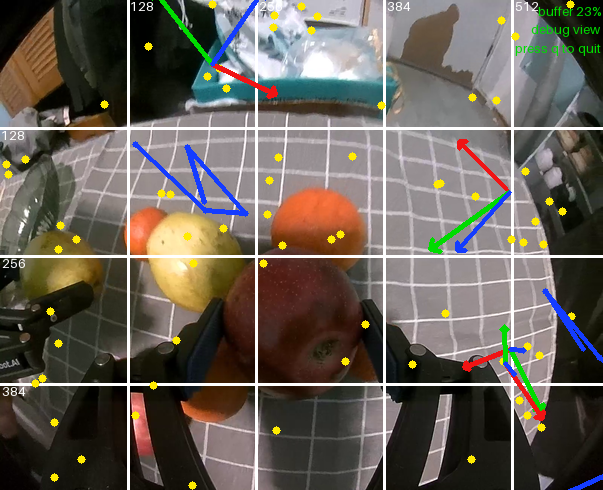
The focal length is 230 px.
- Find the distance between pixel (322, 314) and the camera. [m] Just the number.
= 0.083
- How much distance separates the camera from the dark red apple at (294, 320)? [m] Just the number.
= 0.080
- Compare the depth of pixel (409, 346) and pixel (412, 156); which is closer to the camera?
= pixel (409, 346)
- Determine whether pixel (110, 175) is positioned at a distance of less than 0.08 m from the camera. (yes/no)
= No
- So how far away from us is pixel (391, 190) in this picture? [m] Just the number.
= 0.202
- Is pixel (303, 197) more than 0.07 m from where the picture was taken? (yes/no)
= Yes
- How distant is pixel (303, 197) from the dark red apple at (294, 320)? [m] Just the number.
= 0.093
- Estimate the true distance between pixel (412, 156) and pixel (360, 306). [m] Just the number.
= 0.189
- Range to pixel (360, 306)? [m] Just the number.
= 0.101
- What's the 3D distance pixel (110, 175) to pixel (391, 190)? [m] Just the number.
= 0.309
